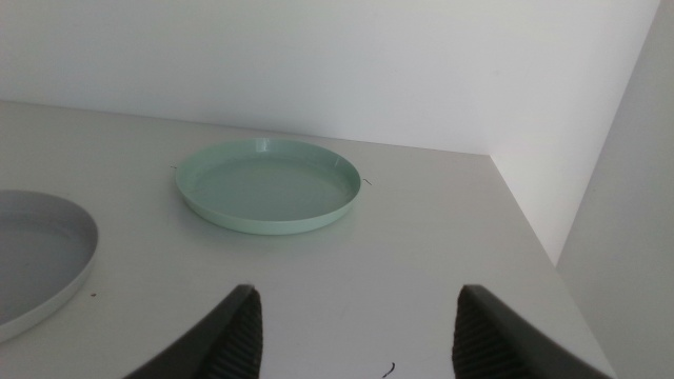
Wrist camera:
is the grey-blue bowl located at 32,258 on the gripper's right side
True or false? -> false
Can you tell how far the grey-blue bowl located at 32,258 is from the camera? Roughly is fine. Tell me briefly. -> Estimated at 14 inches.
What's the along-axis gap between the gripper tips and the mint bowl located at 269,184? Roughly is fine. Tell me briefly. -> About 15 inches, forward only.
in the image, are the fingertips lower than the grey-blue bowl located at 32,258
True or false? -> True.
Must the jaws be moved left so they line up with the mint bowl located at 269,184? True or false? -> true
